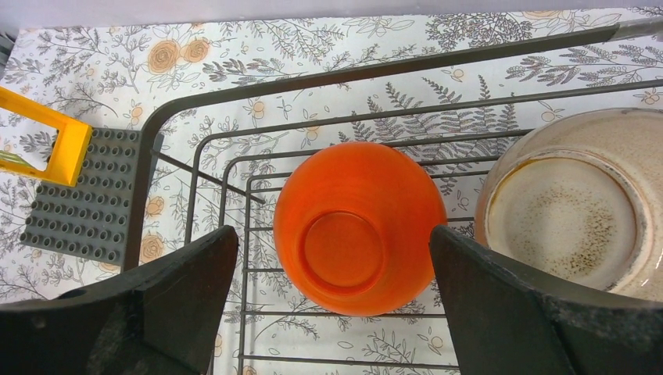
Q: The dish rack at <639, 27> lands on which side, left or right, if the image is flipped top-to-bottom?
A: right
Q: One statement says the dish rack at <639, 27> is right of the image centre; another says it is left. Which should be rejected, the second or the first?
A: the second
